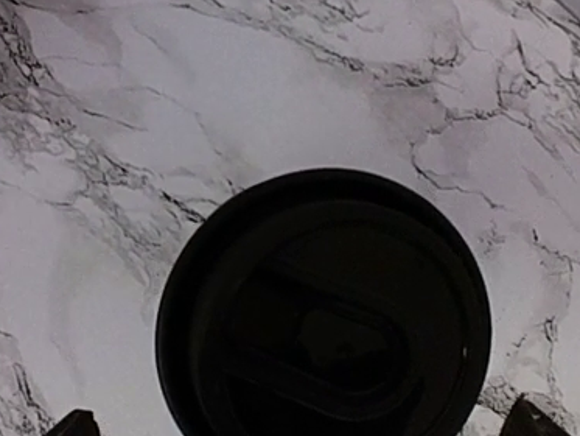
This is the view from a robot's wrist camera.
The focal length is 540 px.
Query: Distance of the point at (x=443, y=3) relative to the point at (x=293, y=234) in millimeters?
Result: ~202 mm
Query: Tell me the distance from the viewpoint to the point at (x=439, y=288). (in millimeters)
Result: About 125 mm.
Query: If I drew a straight line from the point at (x=439, y=288) to the point at (x=258, y=16), how long would it be in millimeters?
Result: I get 179 mm.
Query: How far does the point at (x=293, y=234) lie from the point of view of this shot in millimeters?
Result: Depth: 123 mm.
Query: what is distance of the point at (x=139, y=362) to the camera
(in millimeters)
Result: It's 231 mm away.
Query: Checking: how far is the point at (x=443, y=3) from my camera right now in millimeters?
Result: I'd estimate 265 mm.
Query: Need depth of the point at (x=258, y=16) from the camera. (in millimeters)
Result: The depth is 251 mm.
